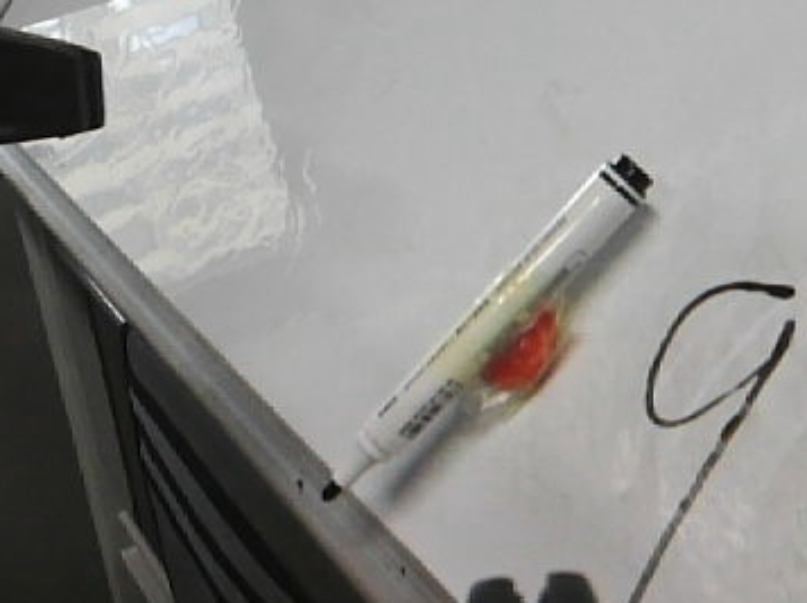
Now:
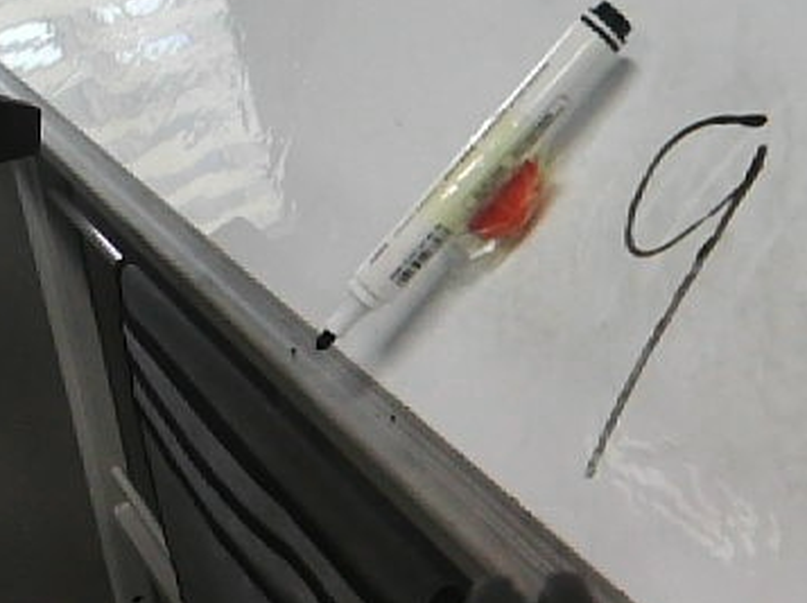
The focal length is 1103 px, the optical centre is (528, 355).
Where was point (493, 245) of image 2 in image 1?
[507, 395]
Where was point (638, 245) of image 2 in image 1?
[659, 413]
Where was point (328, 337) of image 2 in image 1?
[334, 489]
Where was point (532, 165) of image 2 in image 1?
[547, 319]
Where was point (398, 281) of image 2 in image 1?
[408, 434]
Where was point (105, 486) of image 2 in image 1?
[111, 529]
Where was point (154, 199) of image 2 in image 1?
[158, 297]
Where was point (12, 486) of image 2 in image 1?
[16, 521]
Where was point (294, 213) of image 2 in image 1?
[302, 329]
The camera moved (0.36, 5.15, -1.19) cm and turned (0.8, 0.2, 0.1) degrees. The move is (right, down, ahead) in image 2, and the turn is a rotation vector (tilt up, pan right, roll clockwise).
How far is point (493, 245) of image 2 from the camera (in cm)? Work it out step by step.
In image 1: (507, 395)
Lens distortion: small
Without the rotation = (507, 395) rotated by (-0.8, -0.2, -0.1) degrees = (503, 410)
Shift in y = 410 - 245 = 165 px
Pixels from centre = 410 - 355 = 55 px
Depth = (focal length * move down - pixels from centre * move ahead) / shift = (1103 * 5.15 - 55 * (-1.19)) / 165 = (5680.45 - (-65.45)) / 165 = 5745.9 / 165 = 34.8 cm
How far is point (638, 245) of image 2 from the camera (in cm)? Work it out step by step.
In image 1: (659, 413)
Lens distortion: small
Without the rotation = (659, 413) rotated by (-0.8, -0.2, -0.1) degrees = (655, 428)
Shift in y = 428 - 245 = 183 px
Pixels from centre = 428 - 355 = 73 px
Depth = (focal length * move down - pixels from centre * move ahead) / shift = (1103 * 5.15 - 73 * (-1.19)) / 183 = (5680.45 - (-86.87)) / 183 = 5767.32 / 183 = 31.5 cm
